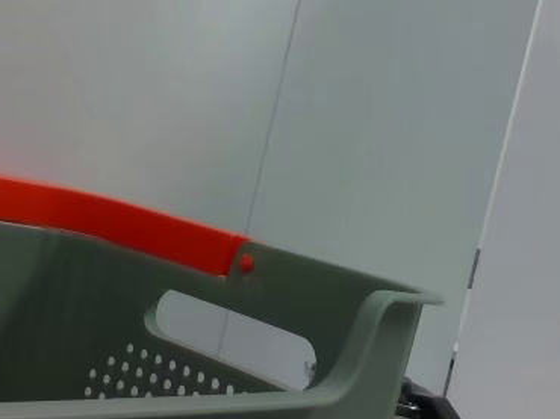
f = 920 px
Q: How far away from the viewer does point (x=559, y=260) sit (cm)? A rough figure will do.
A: ~94 centimeters
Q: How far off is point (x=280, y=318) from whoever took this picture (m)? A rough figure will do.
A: ~0.44 meters
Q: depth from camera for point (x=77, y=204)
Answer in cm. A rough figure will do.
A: ~51 centimeters
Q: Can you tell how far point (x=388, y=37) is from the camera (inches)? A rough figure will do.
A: ~30 inches
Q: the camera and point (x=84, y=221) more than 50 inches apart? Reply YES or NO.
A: NO
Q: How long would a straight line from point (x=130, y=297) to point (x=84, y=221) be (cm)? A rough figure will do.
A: ~5 centimeters
